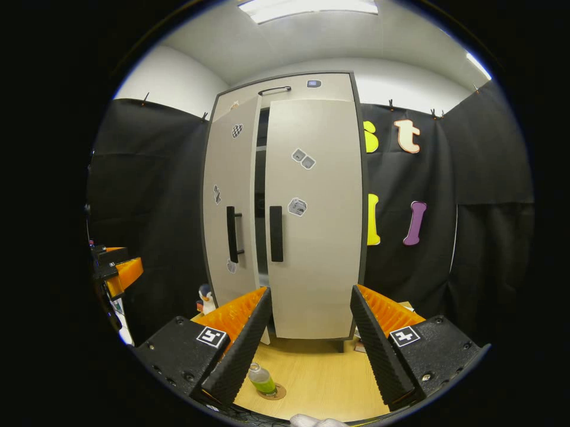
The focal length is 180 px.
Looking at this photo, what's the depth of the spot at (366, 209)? 405 millimetres
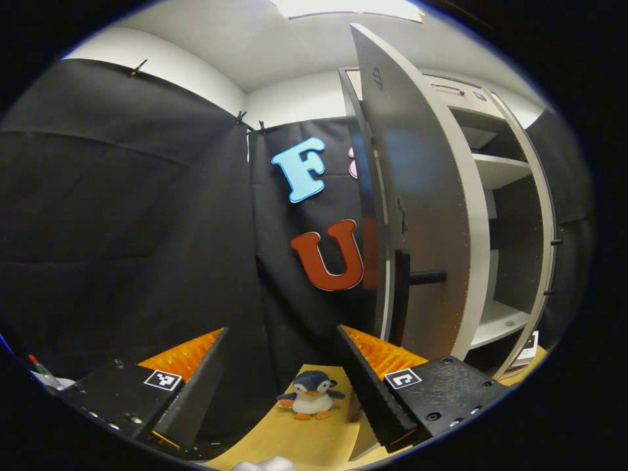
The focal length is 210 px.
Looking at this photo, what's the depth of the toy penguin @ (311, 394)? 453 millimetres
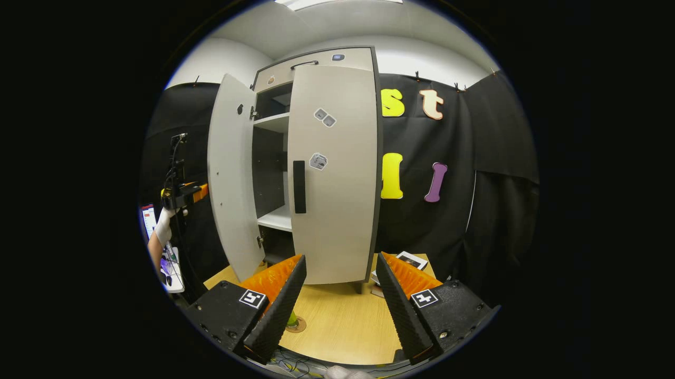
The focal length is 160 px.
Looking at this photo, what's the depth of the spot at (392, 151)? 879 millimetres
